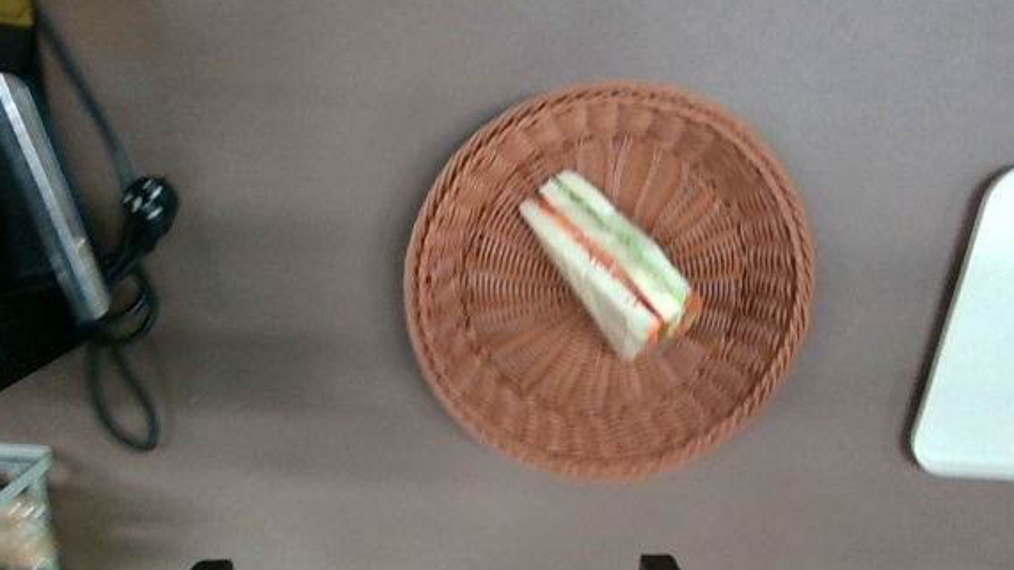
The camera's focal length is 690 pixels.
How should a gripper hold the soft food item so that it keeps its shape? Gently, with a light grip
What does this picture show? A wedge-shaped sandwich lies in a round woven basket, seen from above on a plain surface.
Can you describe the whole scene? A round reddish-brown woven basket with a layered sandwich in it sits on a greyish-brown surface. On the left are a coiled black cable with a plug and a dark object with a silvery bar, with part of a pale container below them. Part of a white object with rounded corners shows at the right edge.
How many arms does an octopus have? Eight
To pick up the round reddish-brown wicker basket at (x=487, y=384), how wide is it across? Roughly 29.2 cm.
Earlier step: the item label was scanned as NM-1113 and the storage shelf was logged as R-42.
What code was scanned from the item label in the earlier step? NM-1113
The sandwich at (x=608, y=263) — depth? Roughly 44.6 cm.
